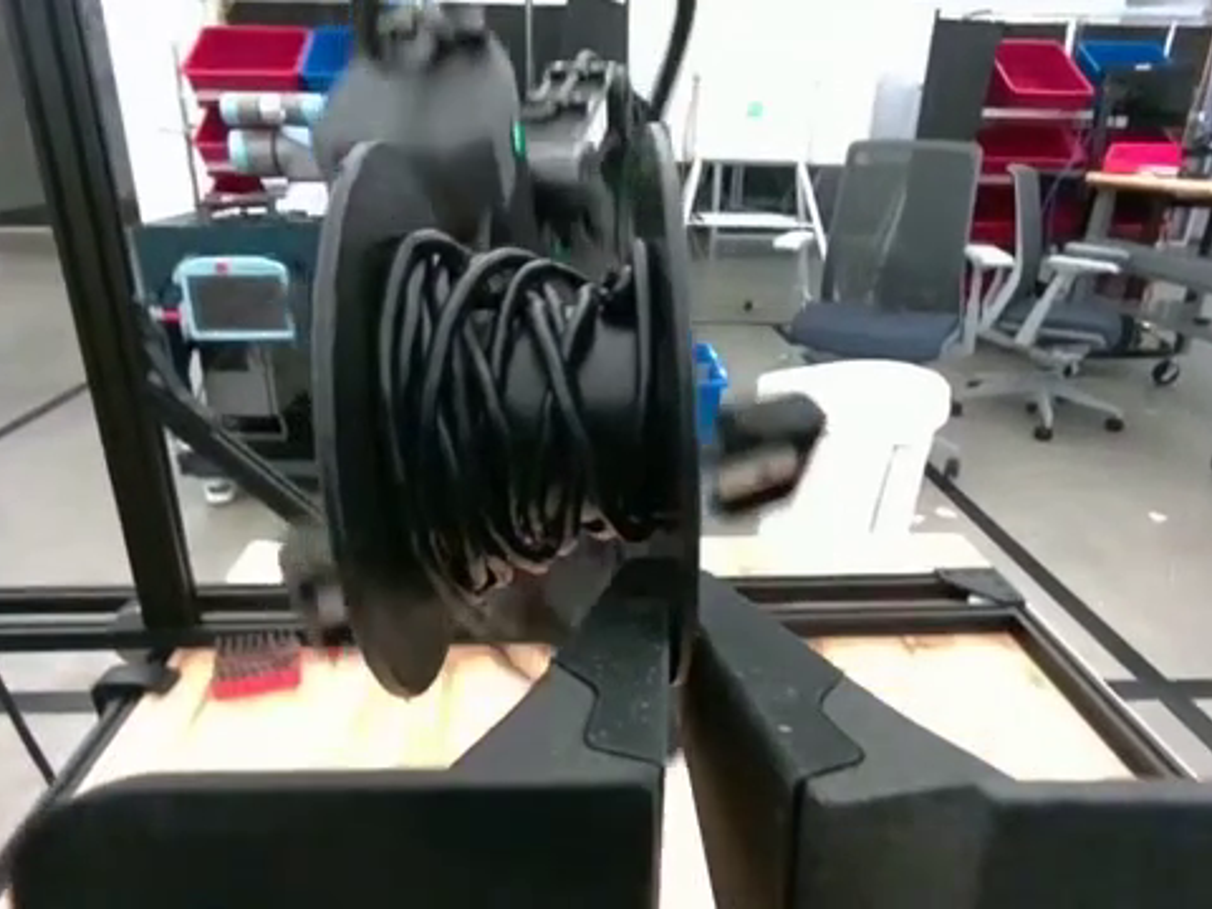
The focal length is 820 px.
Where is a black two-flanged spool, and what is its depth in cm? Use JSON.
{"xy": [627, 478], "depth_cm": 10.9}
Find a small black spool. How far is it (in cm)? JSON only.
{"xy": [402, 604], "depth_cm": 11.2}
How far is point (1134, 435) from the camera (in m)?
3.251
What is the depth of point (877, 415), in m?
1.755
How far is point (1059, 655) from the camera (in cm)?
65.9
